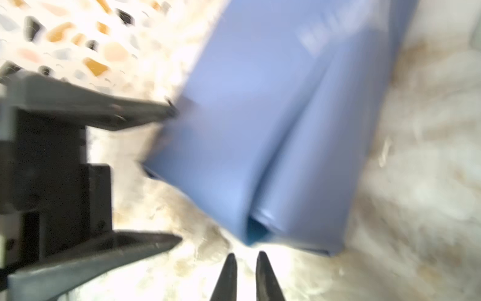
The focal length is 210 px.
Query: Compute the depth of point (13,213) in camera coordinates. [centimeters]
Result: 12.1
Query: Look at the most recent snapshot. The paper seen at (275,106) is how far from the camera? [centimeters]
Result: 9.8
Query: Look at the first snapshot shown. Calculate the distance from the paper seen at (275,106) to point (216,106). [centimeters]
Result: 4.3
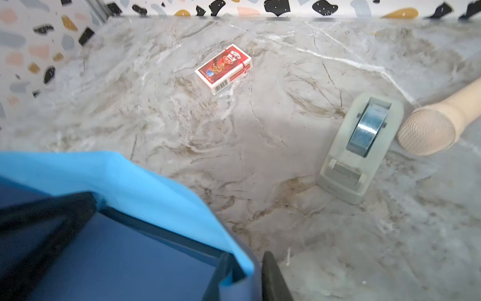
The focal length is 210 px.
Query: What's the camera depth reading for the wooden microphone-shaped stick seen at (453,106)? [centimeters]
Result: 21.3
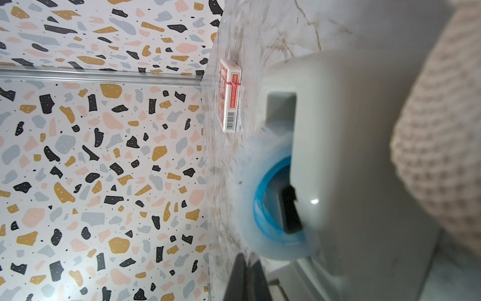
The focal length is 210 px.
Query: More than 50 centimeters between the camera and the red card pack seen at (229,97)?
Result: nope
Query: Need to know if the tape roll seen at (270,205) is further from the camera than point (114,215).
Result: nope
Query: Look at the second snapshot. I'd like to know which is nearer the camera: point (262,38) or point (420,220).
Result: point (420,220)
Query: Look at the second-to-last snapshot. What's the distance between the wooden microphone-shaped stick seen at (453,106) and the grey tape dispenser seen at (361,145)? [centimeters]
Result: 10.7
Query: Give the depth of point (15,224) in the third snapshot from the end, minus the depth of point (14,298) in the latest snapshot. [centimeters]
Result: -53.6
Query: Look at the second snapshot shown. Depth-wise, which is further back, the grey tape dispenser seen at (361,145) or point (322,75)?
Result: point (322,75)
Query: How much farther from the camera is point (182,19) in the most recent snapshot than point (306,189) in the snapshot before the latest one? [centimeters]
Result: 20.3
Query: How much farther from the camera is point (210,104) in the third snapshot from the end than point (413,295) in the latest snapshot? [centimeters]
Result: 5.8
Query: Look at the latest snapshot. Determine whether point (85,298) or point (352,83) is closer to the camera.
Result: point (352,83)
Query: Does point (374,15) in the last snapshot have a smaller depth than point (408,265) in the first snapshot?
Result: yep
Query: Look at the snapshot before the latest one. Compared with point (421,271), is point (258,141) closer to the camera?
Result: nope
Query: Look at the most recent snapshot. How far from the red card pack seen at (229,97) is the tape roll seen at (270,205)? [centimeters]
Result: 23.4
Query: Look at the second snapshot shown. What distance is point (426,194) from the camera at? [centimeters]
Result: 22.0
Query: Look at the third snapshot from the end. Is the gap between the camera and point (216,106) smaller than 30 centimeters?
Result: yep
